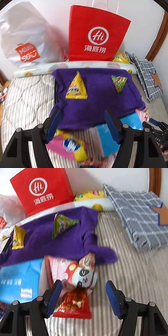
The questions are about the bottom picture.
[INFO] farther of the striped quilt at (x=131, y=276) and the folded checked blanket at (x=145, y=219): The folded checked blanket
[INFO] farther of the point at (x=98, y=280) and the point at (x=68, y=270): The point at (x=98, y=280)
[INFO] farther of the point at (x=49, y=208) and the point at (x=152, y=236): The point at (x=49, y=208)
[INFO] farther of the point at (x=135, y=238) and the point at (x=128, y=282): The point at (x=135, y=238)
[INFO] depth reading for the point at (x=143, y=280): 5.5 inches
